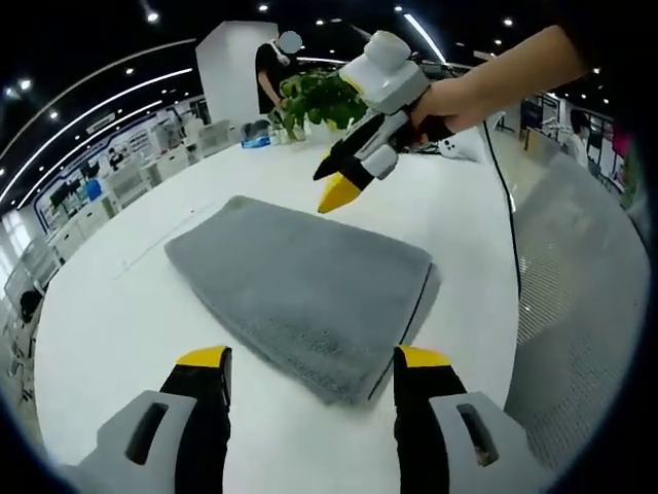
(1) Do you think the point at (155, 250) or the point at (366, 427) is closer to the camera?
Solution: point at (366, 427)
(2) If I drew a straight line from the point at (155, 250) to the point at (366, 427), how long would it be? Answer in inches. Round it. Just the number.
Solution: 17
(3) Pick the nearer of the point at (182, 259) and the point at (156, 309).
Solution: point at (156, 309)
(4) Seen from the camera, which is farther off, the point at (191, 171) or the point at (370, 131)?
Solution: point at (191, 171)
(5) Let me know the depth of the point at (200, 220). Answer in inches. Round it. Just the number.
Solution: 15
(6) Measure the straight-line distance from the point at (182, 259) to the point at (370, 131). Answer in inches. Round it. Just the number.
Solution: 13
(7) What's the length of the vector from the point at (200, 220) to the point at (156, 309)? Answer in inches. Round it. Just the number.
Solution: 9
